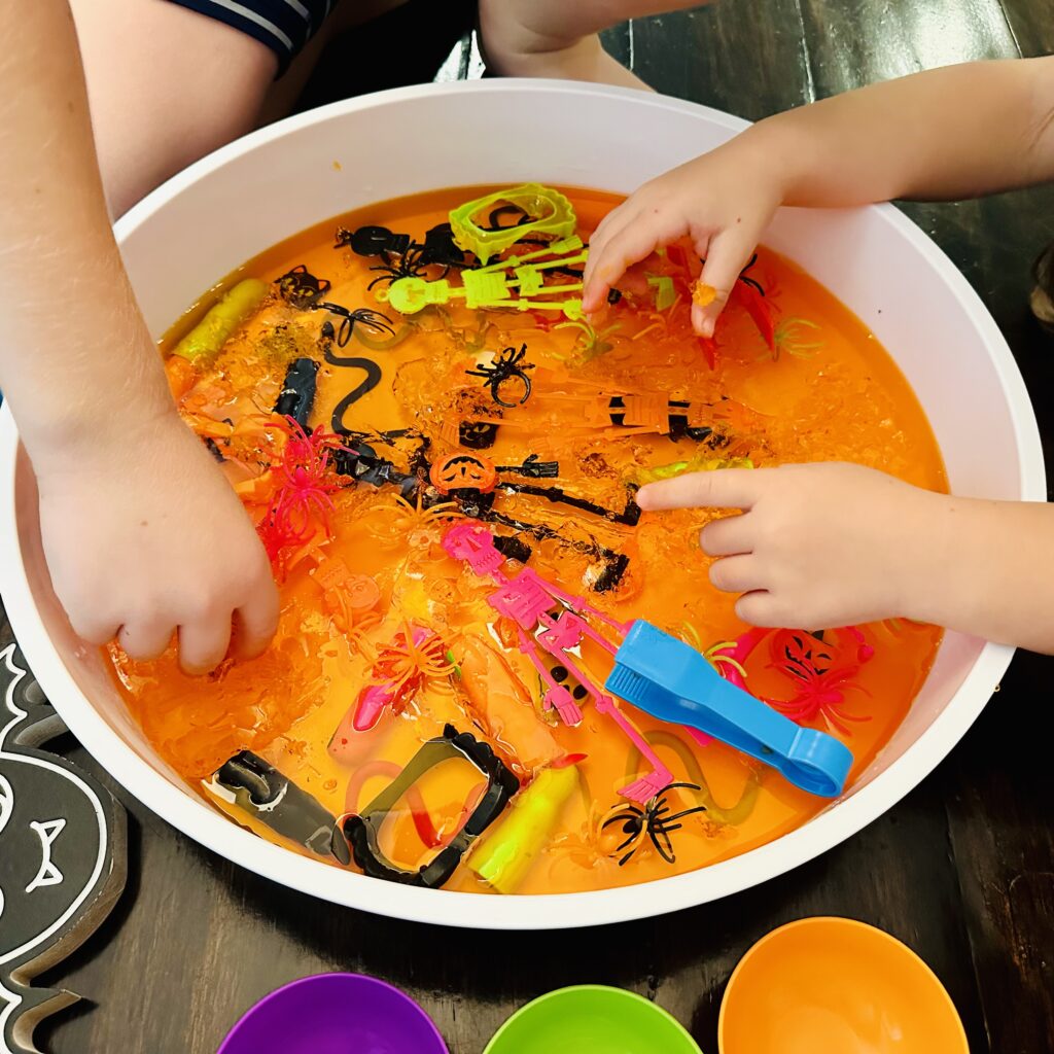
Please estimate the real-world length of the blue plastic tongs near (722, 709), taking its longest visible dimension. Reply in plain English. Along its longest axis, the blue plastic tongs near (722, 709) measures 105 mm.
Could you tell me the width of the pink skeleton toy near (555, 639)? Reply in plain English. The width of the pink skeleton toy near (555, 639) is 38 mm.
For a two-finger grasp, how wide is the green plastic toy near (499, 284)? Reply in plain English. The green plastic toy near (499, 284) has a width of 40 mm.
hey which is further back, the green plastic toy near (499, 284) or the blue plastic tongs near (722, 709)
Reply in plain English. Comparing how far the green plastic toy near (499, 284) and the blue plastic tongs near (722, 709) are from the camera, the farther is the green plastic toy.
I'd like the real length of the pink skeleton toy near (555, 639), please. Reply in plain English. Measured end to end, the pink skeleton toy near (555, 639) is approximately 146 mm.
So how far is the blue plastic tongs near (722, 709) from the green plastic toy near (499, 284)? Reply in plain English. The direct distance between the blue plastic tongs near (722, 709) and the green plastic toy near (499, 284) works out to 254 mm.
